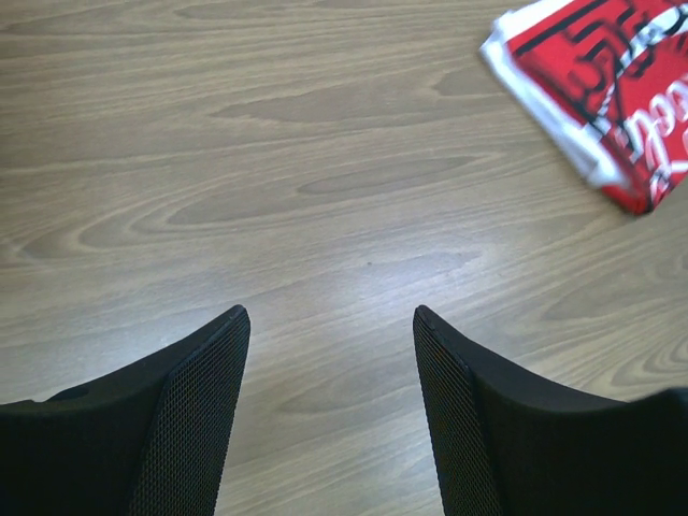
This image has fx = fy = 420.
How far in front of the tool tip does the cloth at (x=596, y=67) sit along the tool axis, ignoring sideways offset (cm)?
31.0 cm or so.
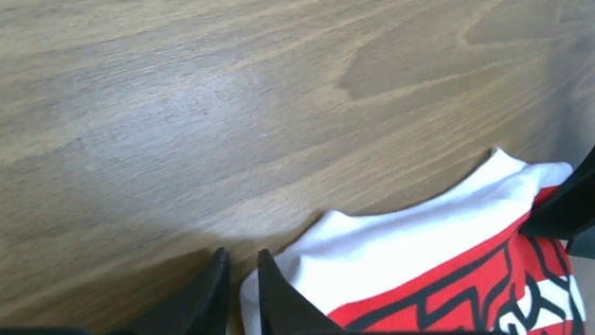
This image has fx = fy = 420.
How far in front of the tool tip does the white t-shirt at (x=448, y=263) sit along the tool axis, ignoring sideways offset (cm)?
2.6 cm or so.
